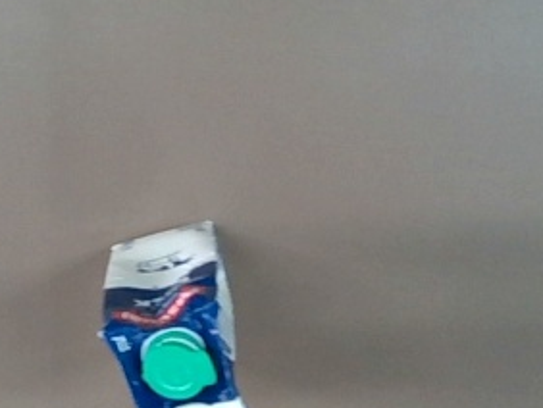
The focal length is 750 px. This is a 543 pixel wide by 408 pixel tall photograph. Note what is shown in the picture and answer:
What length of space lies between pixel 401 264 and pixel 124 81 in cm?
24.0

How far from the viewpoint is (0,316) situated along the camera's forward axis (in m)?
0.530

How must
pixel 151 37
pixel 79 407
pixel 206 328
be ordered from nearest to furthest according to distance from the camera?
1. pixel 206 328
2. pixel 151 37
3. pixel 79 407

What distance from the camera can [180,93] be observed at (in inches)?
20.42

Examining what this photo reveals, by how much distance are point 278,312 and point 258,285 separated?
1.01 inches

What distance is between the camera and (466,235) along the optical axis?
565mm

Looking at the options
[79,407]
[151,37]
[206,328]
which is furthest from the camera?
[79,407]

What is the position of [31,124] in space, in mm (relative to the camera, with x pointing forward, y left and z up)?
(508, 168, 56)

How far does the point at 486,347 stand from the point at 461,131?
0.165 meters

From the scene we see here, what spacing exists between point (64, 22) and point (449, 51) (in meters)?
0.264

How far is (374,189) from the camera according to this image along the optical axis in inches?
21.65

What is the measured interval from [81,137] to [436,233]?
26.4 centimetres

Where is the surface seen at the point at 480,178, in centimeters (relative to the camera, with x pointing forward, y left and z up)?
(55.8, -14.6, 1.7)

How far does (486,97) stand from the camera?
548mm

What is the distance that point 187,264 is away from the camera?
451 mm

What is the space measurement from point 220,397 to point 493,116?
1.004 ft

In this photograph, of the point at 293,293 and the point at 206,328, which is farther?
the point at 293,293

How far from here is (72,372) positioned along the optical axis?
0.545m

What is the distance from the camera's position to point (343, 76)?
53.2cm

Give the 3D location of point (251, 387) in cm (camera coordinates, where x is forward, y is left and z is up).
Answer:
(56.6, 1.6, -14.1)

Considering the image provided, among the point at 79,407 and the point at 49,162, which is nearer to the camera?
the point at 49,162

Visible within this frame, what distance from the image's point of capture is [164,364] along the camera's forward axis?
1.144 ft
